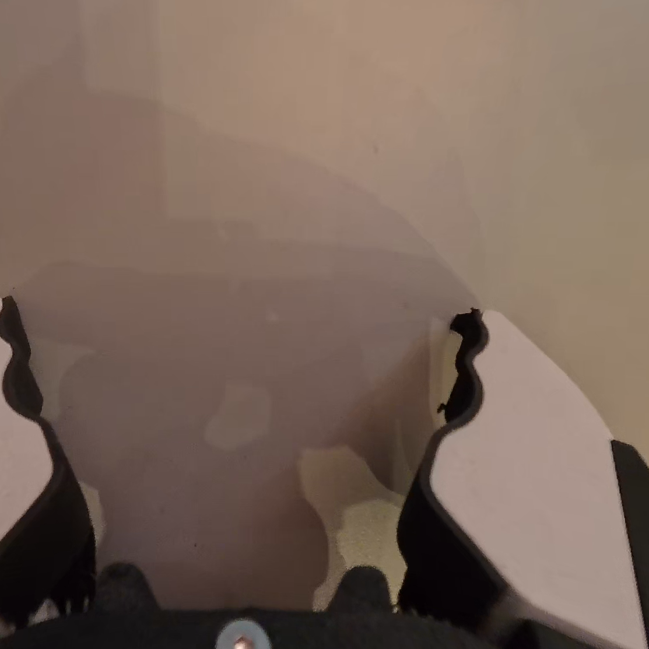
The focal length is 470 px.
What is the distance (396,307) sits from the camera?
14.3 cm

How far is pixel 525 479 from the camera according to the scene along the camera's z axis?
0.080 m

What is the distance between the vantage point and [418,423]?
0.469 feet

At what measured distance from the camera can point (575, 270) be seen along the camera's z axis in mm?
153

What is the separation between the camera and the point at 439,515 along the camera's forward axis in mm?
71

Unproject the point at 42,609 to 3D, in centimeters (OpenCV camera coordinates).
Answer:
(-7.8, 7.9, 11.7)

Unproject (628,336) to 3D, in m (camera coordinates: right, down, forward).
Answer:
(0.086, 0.004, 0.155)

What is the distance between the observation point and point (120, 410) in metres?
0.126

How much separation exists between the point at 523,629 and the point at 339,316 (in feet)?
0.292

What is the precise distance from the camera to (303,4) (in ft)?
0.457

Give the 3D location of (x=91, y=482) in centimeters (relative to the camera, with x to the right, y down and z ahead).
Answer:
(-6.7, 4.6, 12.4)

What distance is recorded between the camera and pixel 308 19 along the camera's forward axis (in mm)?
139

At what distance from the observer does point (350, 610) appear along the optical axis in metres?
0.057
